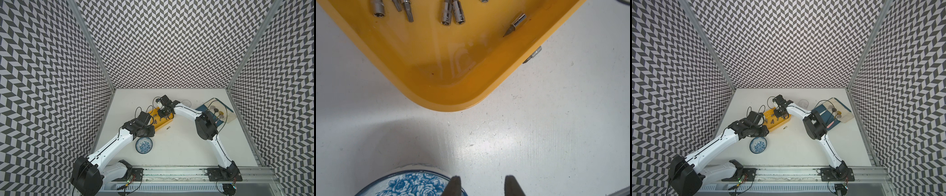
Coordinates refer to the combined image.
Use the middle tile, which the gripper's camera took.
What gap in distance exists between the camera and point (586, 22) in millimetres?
252

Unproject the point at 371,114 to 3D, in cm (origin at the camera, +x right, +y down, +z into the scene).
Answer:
(-11.3, 1.7, 16.7)

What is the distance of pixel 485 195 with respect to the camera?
227 millimetres

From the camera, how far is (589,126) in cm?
28.1

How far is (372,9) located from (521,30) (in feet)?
0.560

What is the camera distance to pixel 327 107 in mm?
155

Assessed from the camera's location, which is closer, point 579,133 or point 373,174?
point 373,174

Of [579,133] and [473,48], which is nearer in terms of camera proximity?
[473,48]

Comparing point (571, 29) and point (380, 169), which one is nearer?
point (380, 169)

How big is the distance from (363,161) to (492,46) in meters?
0.201

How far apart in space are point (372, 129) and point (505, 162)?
0.594 ft

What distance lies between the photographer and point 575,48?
0.250 meters

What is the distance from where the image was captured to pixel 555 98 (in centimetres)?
24.7

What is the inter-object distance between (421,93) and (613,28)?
351 mm

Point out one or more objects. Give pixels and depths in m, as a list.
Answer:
- bowl [405,195]: 0.171 m

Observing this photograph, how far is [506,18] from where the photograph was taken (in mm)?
202

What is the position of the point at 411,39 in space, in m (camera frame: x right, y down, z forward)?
(-0.070, -0.062, 0.167)

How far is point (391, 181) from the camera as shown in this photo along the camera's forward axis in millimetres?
160
